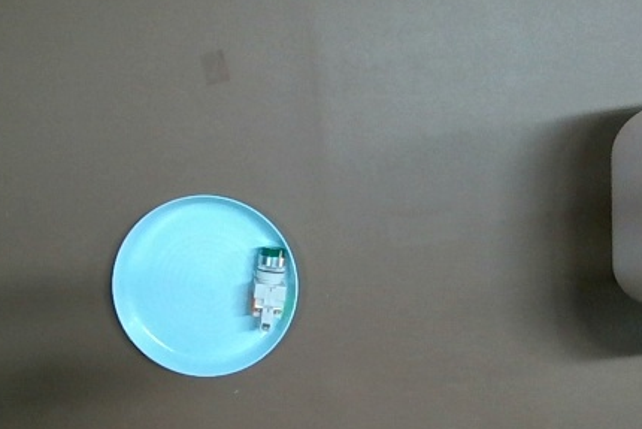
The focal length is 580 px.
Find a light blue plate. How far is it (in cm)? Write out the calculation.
Location: (184, 269)
Edge pixels: (112, 286), (297, 286)
Apparent size = 297 - 112 = 185 px
Real size ≈ 18.5 cm
Distance from the camera = focal length * real size / apparent size = 580 * 18.5 / 185 = 58.0 cm
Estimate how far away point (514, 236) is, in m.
0.585
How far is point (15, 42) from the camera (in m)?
0.551
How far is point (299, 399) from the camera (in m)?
0.612
